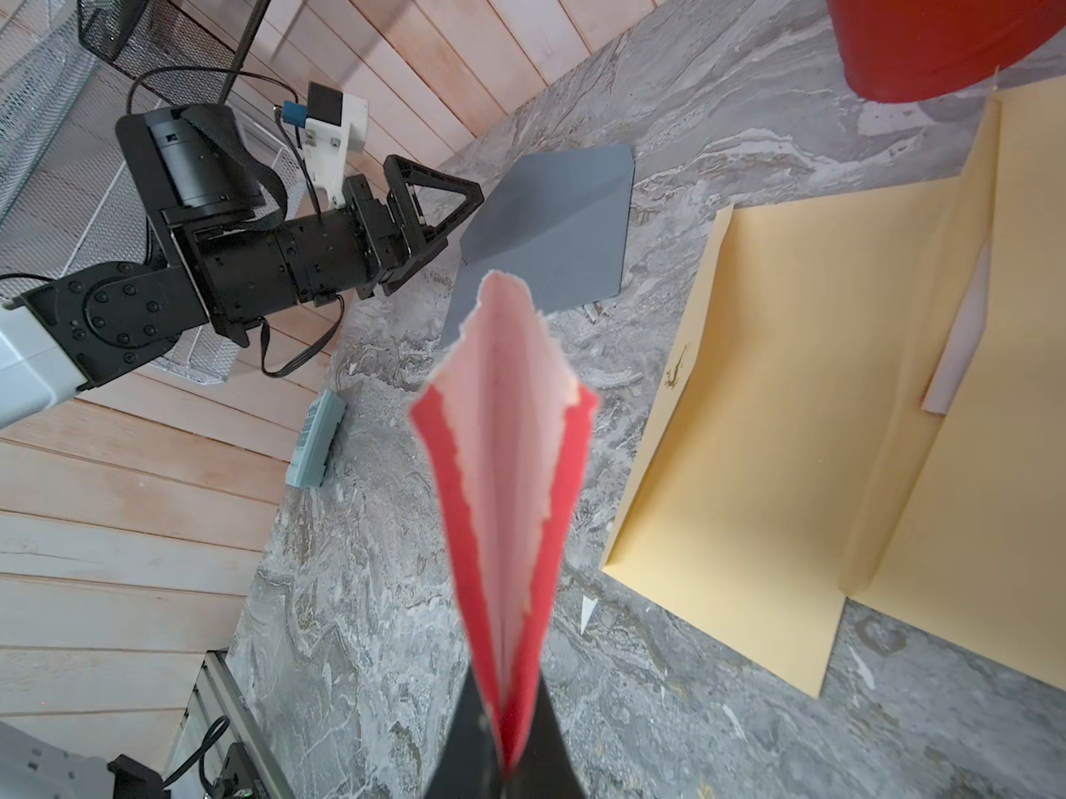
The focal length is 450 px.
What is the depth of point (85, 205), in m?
0.55
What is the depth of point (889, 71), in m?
0.23
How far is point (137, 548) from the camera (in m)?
0.61
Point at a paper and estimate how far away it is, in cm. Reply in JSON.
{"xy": [1027, 561], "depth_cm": 15.1}
